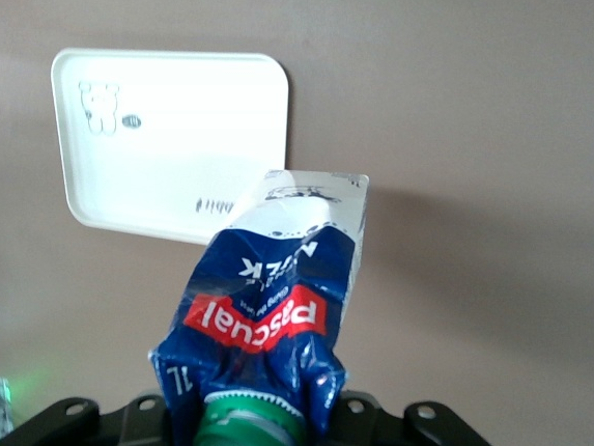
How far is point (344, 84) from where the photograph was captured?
0.413 meters

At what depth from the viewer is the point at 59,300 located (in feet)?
2.012

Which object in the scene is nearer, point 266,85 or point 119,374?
point 266,85

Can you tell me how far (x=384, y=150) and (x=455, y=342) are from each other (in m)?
0.234

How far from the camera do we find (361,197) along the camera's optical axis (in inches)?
8.65

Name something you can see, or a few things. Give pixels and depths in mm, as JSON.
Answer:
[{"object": "green cap", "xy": [247, 433], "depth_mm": 100}]

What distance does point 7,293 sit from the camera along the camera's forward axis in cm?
64.2

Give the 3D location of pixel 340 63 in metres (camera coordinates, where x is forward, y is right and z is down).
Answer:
(0.408, 0.044, -0.161)

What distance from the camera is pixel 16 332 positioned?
26.12 inches

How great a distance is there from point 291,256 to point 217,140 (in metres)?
0.333

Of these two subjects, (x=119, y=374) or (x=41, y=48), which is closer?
(x=41, y=48)

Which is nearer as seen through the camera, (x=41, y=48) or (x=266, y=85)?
(x=266, y=85)

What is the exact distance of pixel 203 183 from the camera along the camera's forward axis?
1.589 ft

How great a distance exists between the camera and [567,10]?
348 mm

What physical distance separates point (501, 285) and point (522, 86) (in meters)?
0.200

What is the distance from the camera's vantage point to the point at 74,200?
0.543 metres

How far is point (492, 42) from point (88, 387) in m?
0.740

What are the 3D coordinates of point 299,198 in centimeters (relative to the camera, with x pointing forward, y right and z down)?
(19.7, 0.1, -1.2)
